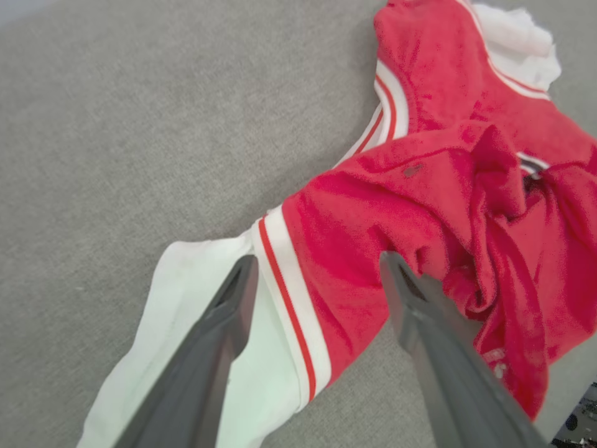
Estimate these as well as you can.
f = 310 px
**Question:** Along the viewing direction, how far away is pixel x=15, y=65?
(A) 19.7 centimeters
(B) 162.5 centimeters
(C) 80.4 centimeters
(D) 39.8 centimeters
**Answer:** A

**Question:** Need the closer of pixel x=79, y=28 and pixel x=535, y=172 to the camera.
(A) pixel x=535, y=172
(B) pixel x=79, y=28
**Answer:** A

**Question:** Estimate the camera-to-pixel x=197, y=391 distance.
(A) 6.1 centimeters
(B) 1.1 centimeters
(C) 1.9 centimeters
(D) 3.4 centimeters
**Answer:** A

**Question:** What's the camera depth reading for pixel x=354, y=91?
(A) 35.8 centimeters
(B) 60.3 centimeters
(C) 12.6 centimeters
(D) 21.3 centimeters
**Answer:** D

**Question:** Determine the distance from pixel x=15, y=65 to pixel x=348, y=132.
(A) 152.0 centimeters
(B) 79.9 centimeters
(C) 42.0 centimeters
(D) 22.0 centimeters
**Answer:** D

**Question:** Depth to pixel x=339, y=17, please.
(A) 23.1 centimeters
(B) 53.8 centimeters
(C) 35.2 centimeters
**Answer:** A

